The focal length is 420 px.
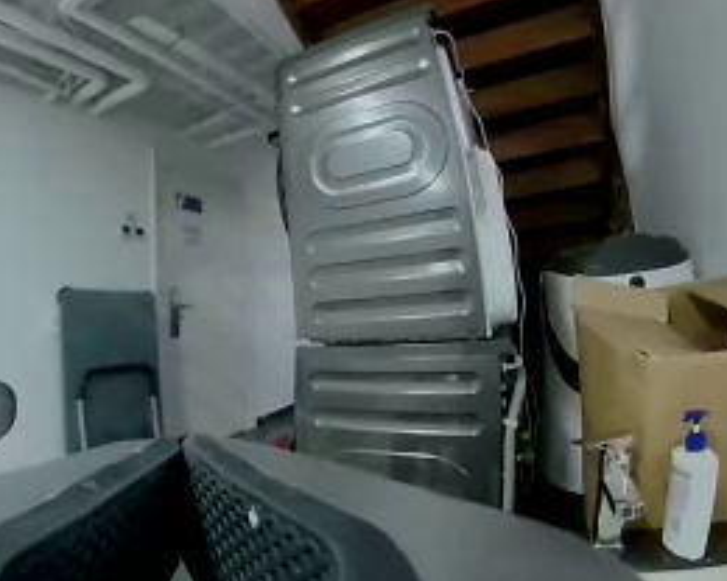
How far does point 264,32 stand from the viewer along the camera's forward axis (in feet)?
6.078

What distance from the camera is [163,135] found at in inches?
100.14

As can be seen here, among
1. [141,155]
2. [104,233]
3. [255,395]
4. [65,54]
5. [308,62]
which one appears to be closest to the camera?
[308,62]

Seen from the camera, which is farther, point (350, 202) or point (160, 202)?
point (160, 202)

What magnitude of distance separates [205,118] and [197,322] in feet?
4.899

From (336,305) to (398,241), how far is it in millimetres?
216

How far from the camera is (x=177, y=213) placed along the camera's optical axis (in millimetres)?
2634

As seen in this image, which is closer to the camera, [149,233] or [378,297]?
[378,297]

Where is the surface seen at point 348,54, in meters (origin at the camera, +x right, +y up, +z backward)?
(-0.005, 0.628, -1.073)

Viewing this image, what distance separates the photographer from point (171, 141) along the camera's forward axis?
8.615ft

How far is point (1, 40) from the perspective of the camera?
116.9 centimetres

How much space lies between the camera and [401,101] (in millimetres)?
1037

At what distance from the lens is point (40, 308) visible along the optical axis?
161.9 cm

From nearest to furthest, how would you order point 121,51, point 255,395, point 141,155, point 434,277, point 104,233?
point 434,277 → point 121,51 → point 104,233 → point 141,155 → point 255,395

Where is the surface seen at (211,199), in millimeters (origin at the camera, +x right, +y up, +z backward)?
(-1113, 685, -3002)

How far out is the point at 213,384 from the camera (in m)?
2.876

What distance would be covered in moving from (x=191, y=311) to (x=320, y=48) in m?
2.092

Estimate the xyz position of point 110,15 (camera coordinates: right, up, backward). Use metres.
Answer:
(-1.192, 1.449, -1.621)

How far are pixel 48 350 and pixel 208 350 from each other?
127.0 centimetres

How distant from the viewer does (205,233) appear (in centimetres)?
291.1

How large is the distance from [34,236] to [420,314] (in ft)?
5.913

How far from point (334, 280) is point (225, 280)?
2211 mm

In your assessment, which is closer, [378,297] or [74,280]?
[378,297]
